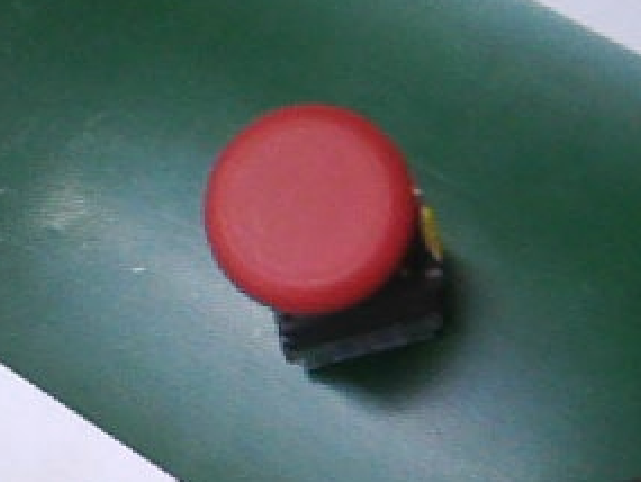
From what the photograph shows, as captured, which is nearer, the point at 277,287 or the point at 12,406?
the point at 277,287

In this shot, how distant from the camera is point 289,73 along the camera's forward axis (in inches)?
11.17

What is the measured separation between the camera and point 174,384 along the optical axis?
264 millimetres

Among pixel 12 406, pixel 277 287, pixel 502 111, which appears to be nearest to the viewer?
pixel 277 287

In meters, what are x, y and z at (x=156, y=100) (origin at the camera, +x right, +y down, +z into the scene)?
(-0.042, -0.036, 0.287)

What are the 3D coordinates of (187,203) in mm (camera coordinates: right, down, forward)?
(-33, -9, 278)

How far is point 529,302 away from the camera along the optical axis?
0.844 ft

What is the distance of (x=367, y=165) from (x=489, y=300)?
7.7 cm

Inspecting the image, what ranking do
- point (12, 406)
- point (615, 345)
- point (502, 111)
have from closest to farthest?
point (615, 345) → point (502, 111) → point (12, 406)

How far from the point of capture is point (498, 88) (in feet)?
0.897

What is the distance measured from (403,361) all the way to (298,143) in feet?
0.263

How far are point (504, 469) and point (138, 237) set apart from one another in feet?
0.346

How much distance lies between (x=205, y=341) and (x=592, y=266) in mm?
94

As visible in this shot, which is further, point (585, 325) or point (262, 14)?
point (262, 14)

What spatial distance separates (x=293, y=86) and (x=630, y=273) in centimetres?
9.6

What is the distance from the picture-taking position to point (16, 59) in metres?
0.296

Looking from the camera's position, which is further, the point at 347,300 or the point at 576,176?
the point at 576,176

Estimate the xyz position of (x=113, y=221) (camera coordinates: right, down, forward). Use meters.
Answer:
(-0.052, -0.005, 0.279)

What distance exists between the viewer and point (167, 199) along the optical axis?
0.279m

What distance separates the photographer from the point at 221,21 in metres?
0.291

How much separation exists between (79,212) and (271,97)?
5.6 cm

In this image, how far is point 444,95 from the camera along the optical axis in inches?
10.84

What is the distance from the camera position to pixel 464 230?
0.265 meters
